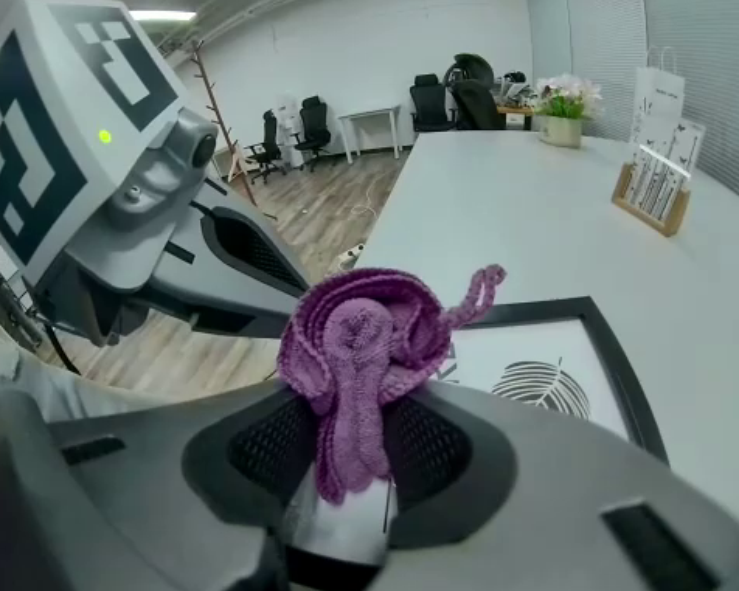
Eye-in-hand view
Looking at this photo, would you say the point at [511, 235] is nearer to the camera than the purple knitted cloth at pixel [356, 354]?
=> no
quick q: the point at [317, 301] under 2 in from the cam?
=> no
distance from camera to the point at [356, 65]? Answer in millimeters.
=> Close to 2468 mm.
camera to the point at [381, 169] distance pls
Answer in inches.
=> About 110.8 in from the camera.
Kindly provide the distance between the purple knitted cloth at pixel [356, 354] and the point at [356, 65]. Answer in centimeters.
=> Estimated: 410.1 cm.
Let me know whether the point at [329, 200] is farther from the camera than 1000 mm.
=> yes
